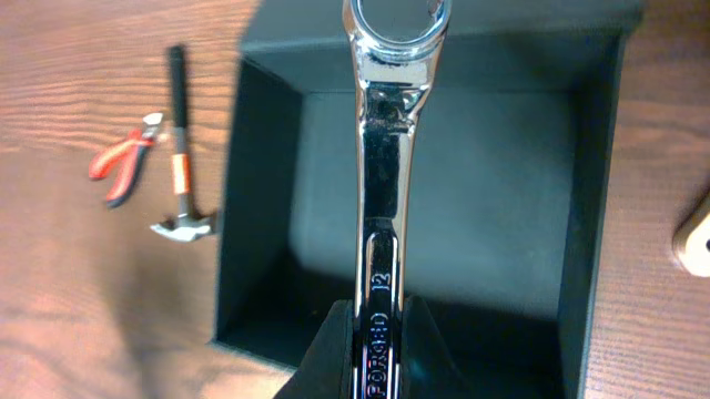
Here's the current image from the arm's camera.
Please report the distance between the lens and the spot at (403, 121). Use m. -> It's 0.070 metres away.
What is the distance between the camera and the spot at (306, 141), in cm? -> I'd estimate 28.4 centimetres.
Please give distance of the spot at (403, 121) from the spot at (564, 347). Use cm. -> Around 18.5 centimetres.
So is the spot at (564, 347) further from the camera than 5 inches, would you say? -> Yes
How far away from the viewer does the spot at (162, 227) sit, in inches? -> It's roughly 13.0 inches from the lens.
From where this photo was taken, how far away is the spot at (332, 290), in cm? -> Estimated at 27.3 centimetres.
